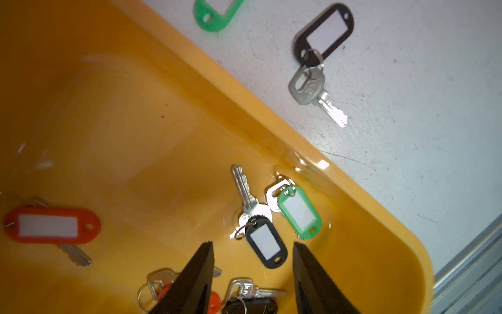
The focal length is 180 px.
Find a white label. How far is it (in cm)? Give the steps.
Location: (326, 34)
Opposite edges: (311, 47), (343, 19)
Apparent size = √((343 − 311)² + (47 − 19)²) = 43 px
True size ≈ 2.8 cm
Depth = focal length × true size ÷ apparent size = 180 × 2.8 ÷ 43 = 11.7 cm
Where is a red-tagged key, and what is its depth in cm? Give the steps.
Location: (49, 232)
Opposite edges: (51, 243), (52, 207)
Apparent size = √((52 − 51)² + (243 − 207)²) = 36 px
True size ≈ 2.2 cm
Depth = focal length × true size ÷ apparent size = 180 × 2.2 ÷ 36 = 11.0 cm
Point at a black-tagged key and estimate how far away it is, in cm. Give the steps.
Location: (262, 236)
Opposite edges: (253, 249), (278, 234)
Apparent size = √((278 − 253)² + (249 − 234)²) = 29 px
True size ≈ 2.2 cm
Depth = focal length × true size ÷ apparent size = 180 × 2.2 ÷ 29 = 13.7 cm
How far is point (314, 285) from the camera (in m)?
0.066
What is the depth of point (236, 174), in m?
0.124
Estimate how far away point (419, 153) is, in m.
0.152
